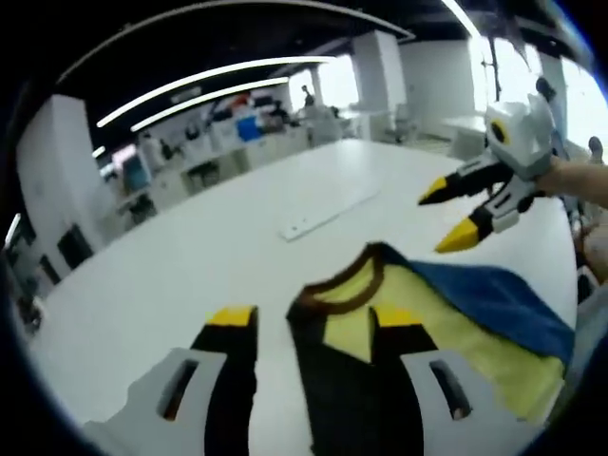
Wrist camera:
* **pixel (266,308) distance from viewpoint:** 0.274m
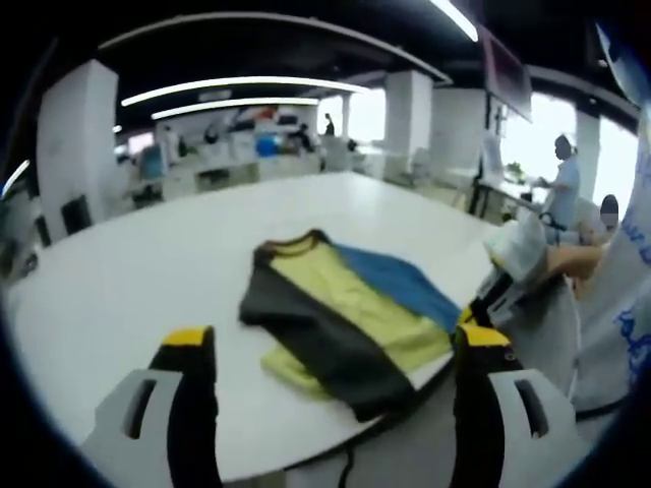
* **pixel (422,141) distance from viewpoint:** 4.103m
